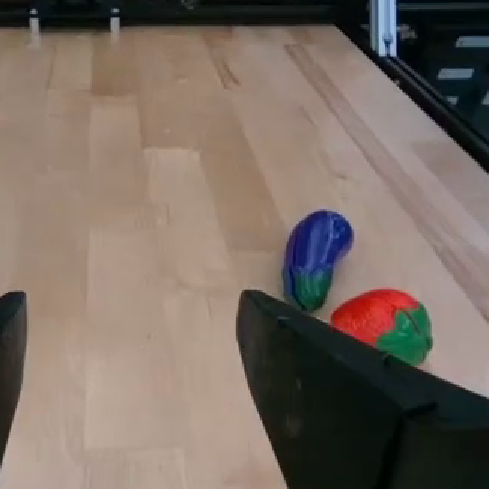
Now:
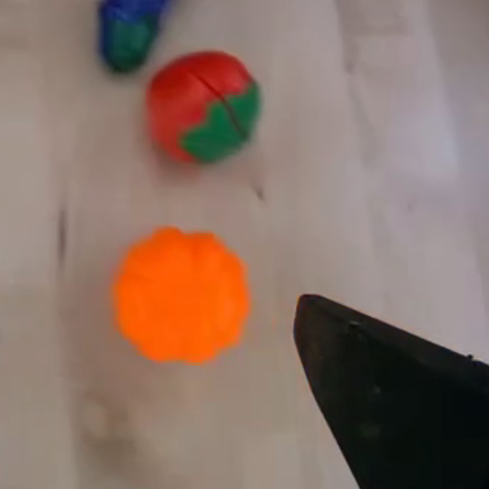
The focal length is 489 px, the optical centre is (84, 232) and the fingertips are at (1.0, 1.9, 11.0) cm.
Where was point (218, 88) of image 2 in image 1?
[398, 304]
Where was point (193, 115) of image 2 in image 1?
[381, 324]
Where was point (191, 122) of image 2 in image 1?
[381, 329]
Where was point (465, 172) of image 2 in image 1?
out of view
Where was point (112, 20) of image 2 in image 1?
[297, 275]
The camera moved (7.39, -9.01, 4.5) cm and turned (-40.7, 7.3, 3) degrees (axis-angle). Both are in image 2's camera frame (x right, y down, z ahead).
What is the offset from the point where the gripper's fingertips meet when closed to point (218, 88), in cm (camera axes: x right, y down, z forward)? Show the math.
In image 1: (398, 304)
Lens distortion: small
With the camera's turn undone = (398, 304) rotated by (40.7, -7.3, -3) degrees = (354, -87)
Shift in y = -87 - 88 = -175 px
Pixels from centre = -87 - 232 = -319 px
Depth = (focal length × move down - pixels from centre × move ahead) / shift = (489 × (-9.01) - (-319) × 4.5) / (-175) = (-4405.89 - (-1435.5)) / (-175) = -2970.39 / (-175) = 17.0 cm
Right of the camera = (x - centre x) × depth / focal length = (218 - 84) × 17.0 / 489 = 4.7 cm
Down from the camera = (y - centre y) × depth / focal length = (88 - 232) × 17.0 / 489 = -5.0 cm
Offset = (right, down, depth) - fingertips = (4.7, -5.0, 17.0) - (1.0, 1.9, 11.0) = (3.7, -6.9, 6.0) cm
Is that point where the fingertips would close? no
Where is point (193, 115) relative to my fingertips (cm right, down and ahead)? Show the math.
In image 1: (381, 324)
Lens distortion: small
With the camera's turn undone = (381, 324) rotated by (40.7, -7.3, -3) degrees = (329, -61)
Shift in y = -61 - 115 = -176 px
Pixels from centre = -61 - 232 = -293 px
Depth = (focal length × move down - pixels from centre × move ahead) / shift = (489 × (-9.01) - (-293) × 4.5) / (-176) = (-4405.89 - (-1318.5)) / (-176) = -3087.39 / (-176) = 17.5 cm
Right of the camera = (x - centre x) × depth / focal length = (193 - 84) × 17.5 / 489 = 3.9 cm
Down from the camera = (y - centre y) × depth / focal length = (115 - 232) × 17.5 / 489 = -4.2 cm
Offset = (right, down, depth) - fingertips = (3.9, -4.2, 17.5) - (1.0, 1.9, 11.0) = (2.9, -6.1, 6.5) cm
Is that point where the fingertips would close? no
